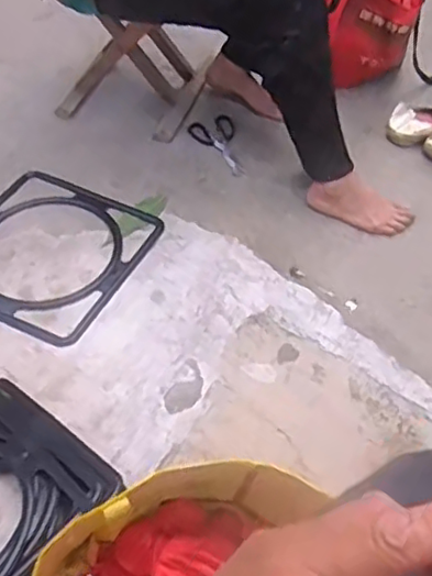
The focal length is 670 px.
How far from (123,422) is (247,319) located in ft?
0.876

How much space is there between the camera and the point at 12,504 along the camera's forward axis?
966 mm

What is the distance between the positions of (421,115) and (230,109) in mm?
418

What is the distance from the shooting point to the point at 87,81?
1.478m

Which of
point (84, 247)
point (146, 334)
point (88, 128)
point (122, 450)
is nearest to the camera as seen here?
point (122, 450)

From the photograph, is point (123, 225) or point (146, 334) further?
point (123, 225)

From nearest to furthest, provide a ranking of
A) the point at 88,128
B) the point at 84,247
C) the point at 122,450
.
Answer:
the point at 122,450, the point at 84,247, the point at 88,128

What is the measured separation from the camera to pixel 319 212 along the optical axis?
1.276 meters

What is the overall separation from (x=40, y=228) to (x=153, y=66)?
0.447m

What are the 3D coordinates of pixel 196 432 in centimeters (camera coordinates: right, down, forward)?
(-2.8, 21.5, 102.7)

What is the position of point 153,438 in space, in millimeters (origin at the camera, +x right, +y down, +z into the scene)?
(-91, 220, 1014)

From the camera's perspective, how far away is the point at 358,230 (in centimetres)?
126.6

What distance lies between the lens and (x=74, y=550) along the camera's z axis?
67.7 cm

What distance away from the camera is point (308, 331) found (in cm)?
114.8

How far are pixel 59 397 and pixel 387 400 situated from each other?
1.707ft

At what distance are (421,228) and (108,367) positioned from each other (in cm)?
64.8

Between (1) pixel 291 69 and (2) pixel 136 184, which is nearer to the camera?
(1) pixel 291 69

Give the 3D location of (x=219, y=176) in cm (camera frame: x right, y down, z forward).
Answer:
(0.7, -22.4, 133.7)

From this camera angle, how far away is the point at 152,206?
1296 millimetres

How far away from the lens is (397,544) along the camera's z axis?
0.828 feet

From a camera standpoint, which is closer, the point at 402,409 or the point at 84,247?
the point at 402,409

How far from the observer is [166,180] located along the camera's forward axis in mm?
1338

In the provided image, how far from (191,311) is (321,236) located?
0.301 meters
